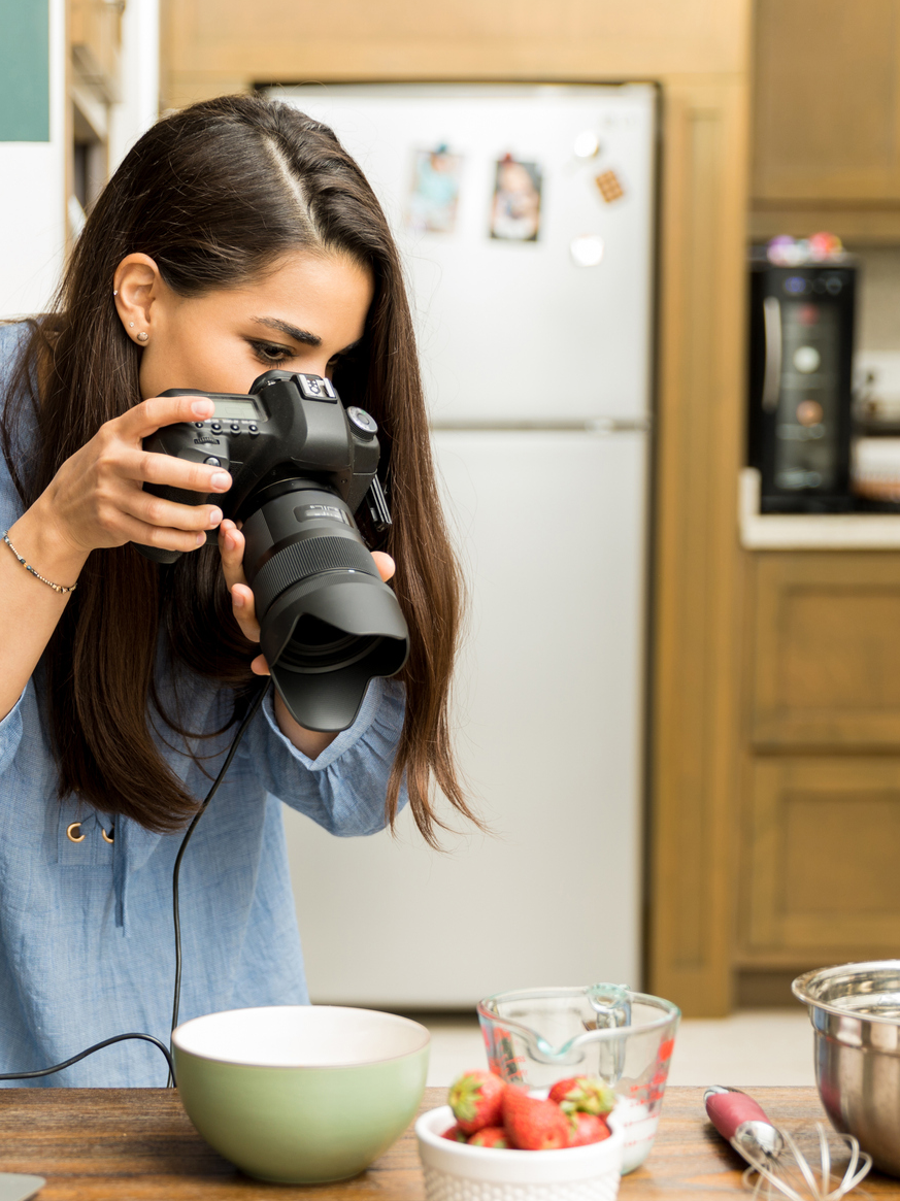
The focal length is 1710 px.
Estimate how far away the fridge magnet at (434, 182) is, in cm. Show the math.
Endpoints: (441, 144), (431, 232)
Real span ≈ 14.7 cm
Span in pixels = √((441 − 431)² + (232 − 144)²) = 89 px
Depth = focal length × real span / span in pixels = 1710 × 14.7 / 89 = 282.4 cm
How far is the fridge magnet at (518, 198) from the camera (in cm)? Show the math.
Endpoints: (512, 154), (505, 240)
Real span ≈ 14.1 cm
Span in pixels = √((512 − 505)² + (240 − 154)²) = 86 px
Depth = focal length × real span / span in pixels = 1710 × 14.1 / 86 = 280.4 cm
